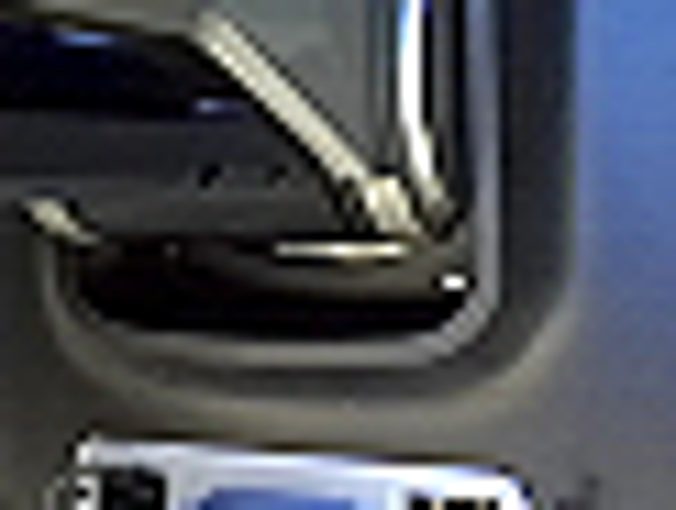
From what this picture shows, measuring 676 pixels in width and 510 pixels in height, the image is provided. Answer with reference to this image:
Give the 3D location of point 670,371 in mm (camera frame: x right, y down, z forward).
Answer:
(124, 44, 372)

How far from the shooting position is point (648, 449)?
379mm

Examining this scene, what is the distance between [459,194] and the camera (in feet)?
1.184

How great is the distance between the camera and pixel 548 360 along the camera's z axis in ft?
1.272

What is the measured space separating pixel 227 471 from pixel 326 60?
0.221 meters

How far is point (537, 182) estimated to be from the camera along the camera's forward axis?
0.380m

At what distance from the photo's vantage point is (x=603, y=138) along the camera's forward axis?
0.376 m

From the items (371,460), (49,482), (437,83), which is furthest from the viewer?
(49,482)

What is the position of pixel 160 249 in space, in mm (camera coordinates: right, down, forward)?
(-83, -3, 482)

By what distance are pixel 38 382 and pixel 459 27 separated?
28.2 centimetres

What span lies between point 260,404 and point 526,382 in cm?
12.1

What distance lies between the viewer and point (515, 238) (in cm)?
38.1

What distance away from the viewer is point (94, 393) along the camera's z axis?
0.491 metres

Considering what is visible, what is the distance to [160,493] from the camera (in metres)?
0.476

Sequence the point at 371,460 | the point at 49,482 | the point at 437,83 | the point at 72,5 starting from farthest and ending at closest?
the point at 49,482 → the point at 371,460 → the point at 437,83 → the point at 72,5

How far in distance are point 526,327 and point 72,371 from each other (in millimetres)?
228

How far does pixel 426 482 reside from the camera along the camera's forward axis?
0.411 metres

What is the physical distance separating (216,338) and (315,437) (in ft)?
0.199

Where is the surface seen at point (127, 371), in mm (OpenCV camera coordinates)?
(-97, 53, 480)

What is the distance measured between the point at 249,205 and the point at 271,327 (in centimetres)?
8.5

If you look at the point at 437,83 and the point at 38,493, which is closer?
the point at 437,83

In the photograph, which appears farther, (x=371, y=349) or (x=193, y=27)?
(x=371, y=349)

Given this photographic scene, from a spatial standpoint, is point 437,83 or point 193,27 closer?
point 193,27
